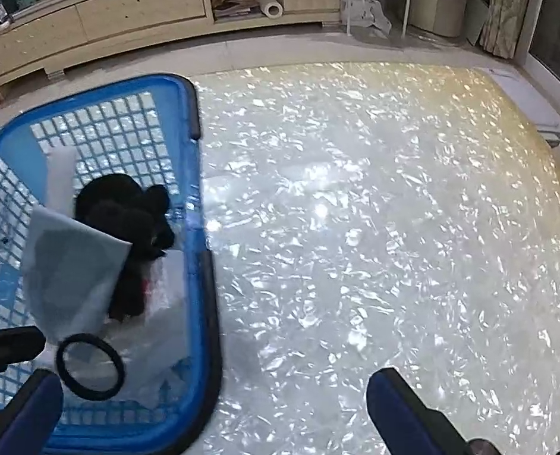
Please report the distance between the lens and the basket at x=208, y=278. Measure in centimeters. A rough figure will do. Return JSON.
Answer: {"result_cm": 15}
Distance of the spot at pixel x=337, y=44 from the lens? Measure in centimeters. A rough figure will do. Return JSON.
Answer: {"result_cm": 148}
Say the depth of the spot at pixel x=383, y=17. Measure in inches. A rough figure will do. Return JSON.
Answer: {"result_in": 61}
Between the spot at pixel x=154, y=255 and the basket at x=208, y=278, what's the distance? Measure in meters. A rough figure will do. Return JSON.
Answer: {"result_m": 0.10}
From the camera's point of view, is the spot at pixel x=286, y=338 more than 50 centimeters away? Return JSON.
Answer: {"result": false}
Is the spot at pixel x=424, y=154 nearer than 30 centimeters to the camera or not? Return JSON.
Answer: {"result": false}
